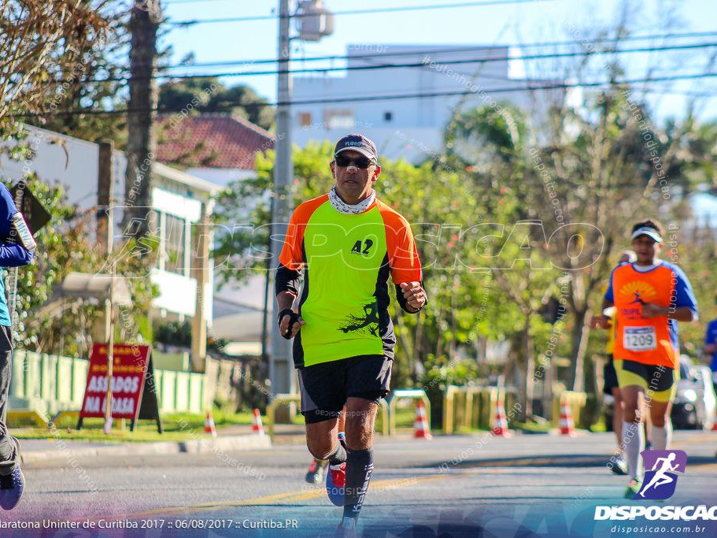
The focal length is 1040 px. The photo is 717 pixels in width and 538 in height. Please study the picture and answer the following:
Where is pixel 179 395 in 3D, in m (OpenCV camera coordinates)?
(-4.25, 2.99, 24.61)

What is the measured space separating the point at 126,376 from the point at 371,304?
9581mm

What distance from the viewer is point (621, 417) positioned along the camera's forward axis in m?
9.30

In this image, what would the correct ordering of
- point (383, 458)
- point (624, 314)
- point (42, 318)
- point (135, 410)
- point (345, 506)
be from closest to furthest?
1. point (345, 506)
2. point (624, 314)
3. point (383, 458)
4. point (135, 410)
5. point (42, 318)

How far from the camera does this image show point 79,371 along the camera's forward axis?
19067mm

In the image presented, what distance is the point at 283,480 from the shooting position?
28.0ft

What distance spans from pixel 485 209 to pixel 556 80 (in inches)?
142

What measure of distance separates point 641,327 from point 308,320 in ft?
11.1

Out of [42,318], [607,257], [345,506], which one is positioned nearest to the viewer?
[345,506]

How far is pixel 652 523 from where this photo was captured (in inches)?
227

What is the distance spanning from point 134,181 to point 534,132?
1262 centimetres

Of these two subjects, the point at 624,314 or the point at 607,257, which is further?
the point at 607,257

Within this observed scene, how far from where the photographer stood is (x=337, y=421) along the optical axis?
5.31m

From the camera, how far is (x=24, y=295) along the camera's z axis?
1530 centimetres

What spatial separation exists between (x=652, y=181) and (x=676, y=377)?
20.2m

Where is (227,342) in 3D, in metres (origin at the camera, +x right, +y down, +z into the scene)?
(-4.44, 2.49, 35.34)

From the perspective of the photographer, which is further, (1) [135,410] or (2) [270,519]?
(1) [135,410]

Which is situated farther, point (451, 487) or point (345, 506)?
point (451, 487)

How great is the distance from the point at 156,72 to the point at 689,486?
13.6m

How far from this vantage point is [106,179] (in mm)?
17315

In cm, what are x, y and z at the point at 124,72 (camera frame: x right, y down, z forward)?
(-430, -362, 1908)

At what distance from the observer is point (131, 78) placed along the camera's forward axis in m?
16.0

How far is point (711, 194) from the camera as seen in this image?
3158cm
